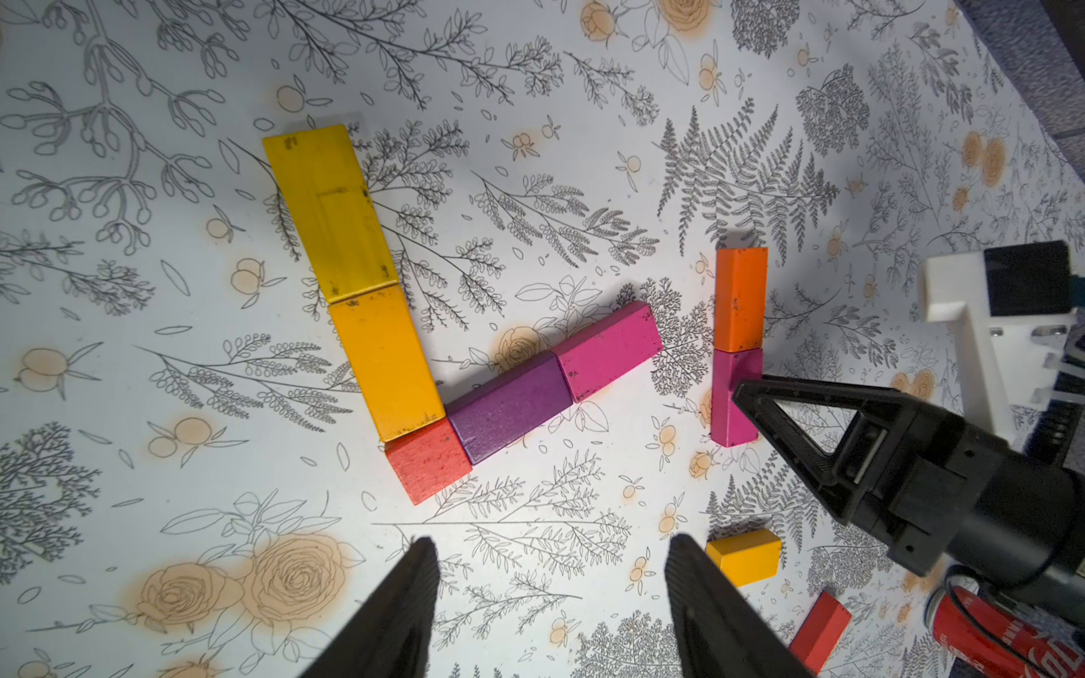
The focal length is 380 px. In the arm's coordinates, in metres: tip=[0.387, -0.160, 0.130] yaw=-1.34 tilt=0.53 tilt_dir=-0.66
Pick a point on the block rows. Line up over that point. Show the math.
Block rows: pixel (504, 411)
Spot straight below the gripper: (464, 423)
Offset right in the picture ≈ 0.020 m
Offset up in the picture ≈ 0.002 m
Picture right, in the arm's axes = (cos(yaw), sin(yaw)) = (cos(-1.34), sin(-1.34)) = (0.229, -0.973)
Picture up, in the arm's axes = (-sin(yaw), cos(yaw)) = (0.973, 0.229)
Move = offset right * picture right + offset up * picture up = 0.020 * (0.229, -0.973) + 0.002 * (0.973, 0.229) = (0.007, -0.019) m
Goal = tip + move = (0.387, -0.160) + (0.007, -0.019) = (0.394, -0.179) m
Length of the move = sqrt(0.007^2 + (-0.019)^2) = 0.02025 m
Lined up to begin with (within 0.02 m)? 0.02025 >= 0.02, so no
